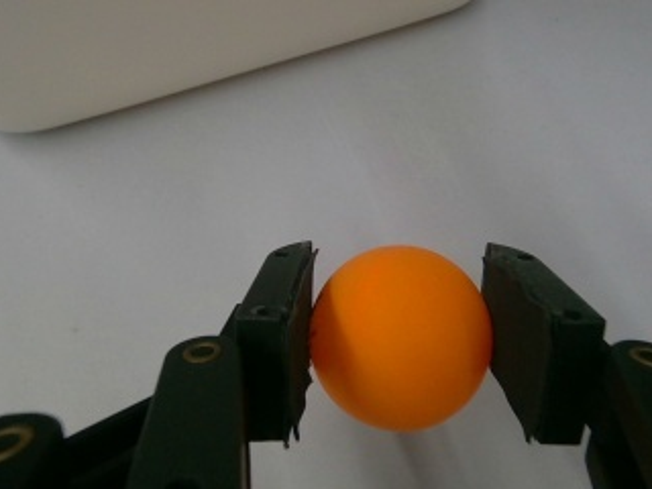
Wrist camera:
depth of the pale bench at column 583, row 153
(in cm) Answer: about 17.3 cm
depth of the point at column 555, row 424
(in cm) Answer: about 7.2 cm
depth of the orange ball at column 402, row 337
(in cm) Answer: about 8.1 cm
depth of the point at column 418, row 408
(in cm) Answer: about 8.1 cm
